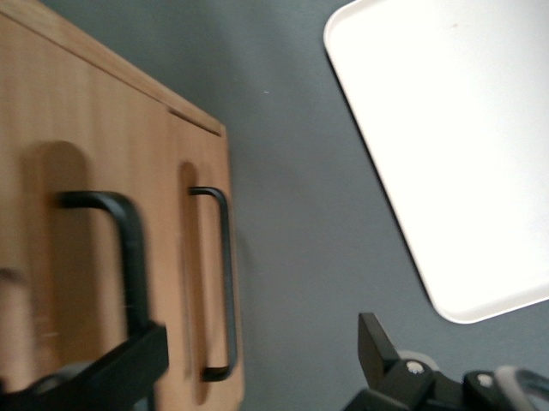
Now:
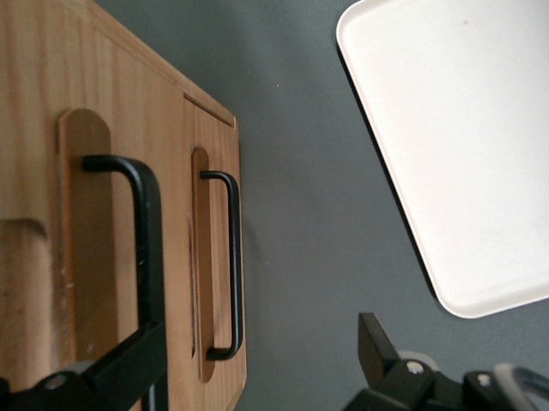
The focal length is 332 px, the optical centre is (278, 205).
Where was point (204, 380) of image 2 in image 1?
[199, 402]
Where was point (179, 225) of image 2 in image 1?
[168, 246]
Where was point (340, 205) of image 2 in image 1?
[333, 212]
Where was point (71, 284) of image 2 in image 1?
[53, 333]
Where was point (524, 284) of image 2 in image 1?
[519, 287]
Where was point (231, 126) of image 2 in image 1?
[219, 136]
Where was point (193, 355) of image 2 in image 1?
[187, 379]
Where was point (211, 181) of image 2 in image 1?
[200, 197]
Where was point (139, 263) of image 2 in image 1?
[127, 305]
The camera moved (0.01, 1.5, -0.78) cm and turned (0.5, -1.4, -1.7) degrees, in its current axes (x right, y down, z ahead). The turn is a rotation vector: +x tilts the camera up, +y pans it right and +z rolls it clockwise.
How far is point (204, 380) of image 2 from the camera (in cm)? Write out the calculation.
Same point in image 1: (199, 402)
Lens distortion: small
Without the rotation = (199, 402) rotated by (-0.5, 1.4, 1.7) degrees = (201, 402)
Disparity in y = 402 - 380 = 22 px
Pixels from centre = 402 - 205 = 197 px
Depth = (focal length * move down - pixels from centre * move ahead) / disparity = (332 * 1.5 - 197 * (-0.78)) / 22 = (498 - (-153.66)) / 22 = 651.66 / 22 = 29.6 cm
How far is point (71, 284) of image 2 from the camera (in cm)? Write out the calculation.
Same point in image 1: (53, 333)
Lens distortion: small
Without the rotation = (53, 333) rotated by (-0.5, 1.4, 1.7) degrees = (60, 328)
Disparity in y = 328 - 284 = 44 px
Pixels from centre = 328 - 205 = 123 px
Depth = (focal length * move down - pixels from centre * move ahead) / disparity = (332 * 1.5 - 123 * (-0.78)) / 44 = (498 - (-95.94)) / 44 = 593.94 / 44 = 13.5 cm
